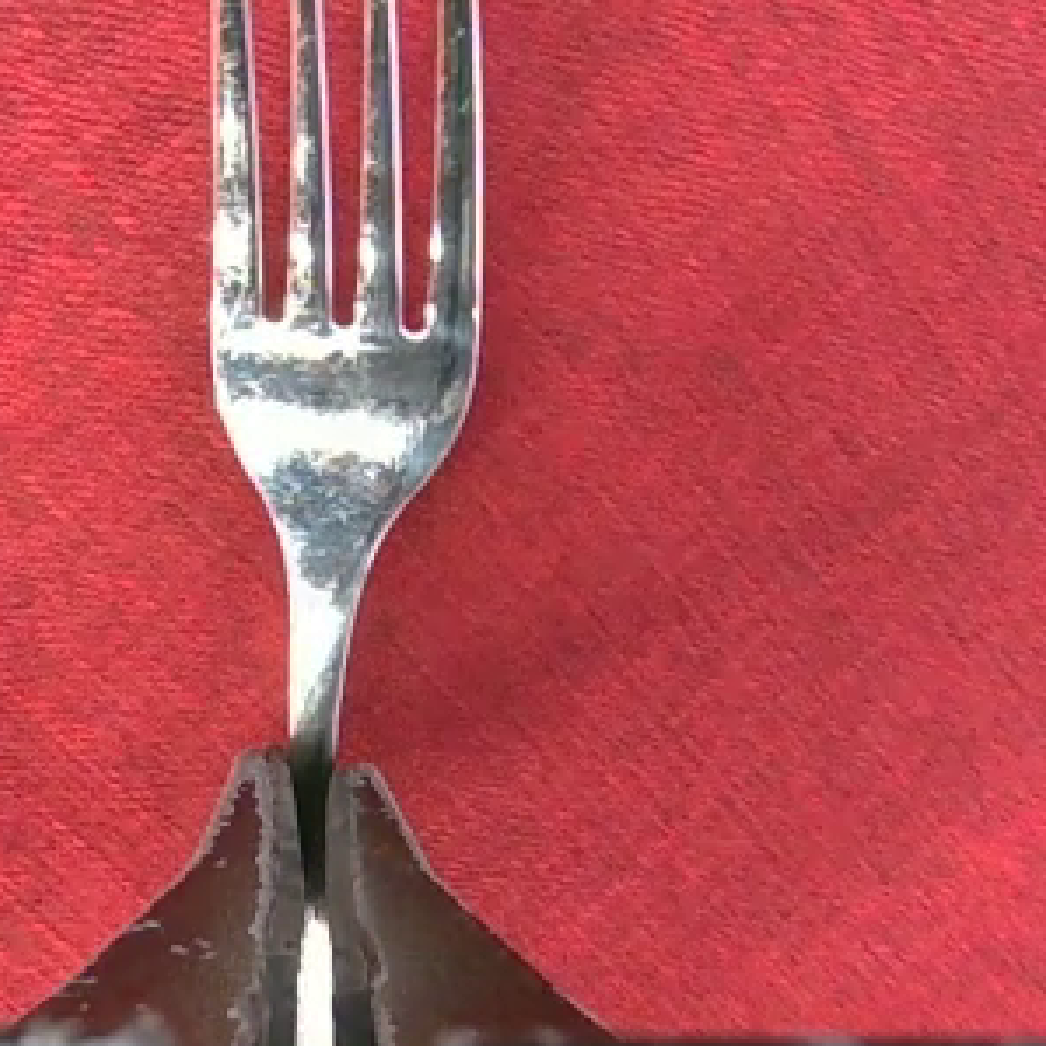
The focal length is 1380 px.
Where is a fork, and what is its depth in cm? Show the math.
Position in the image: (344, 414)
Edges: (215, 353), (477, 353)
Apparent size = 477 - 215 = 262 px
Physical size ≈ 2.5 cm
Distance = focal length · physical size / apparent size = 1380 · 2.5 / 262 = 13.2 cm
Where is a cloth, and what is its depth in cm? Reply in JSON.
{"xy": [897, 631], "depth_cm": 16.6}
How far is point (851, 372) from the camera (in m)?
0.157
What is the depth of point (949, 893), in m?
0.175
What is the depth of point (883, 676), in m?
0.167
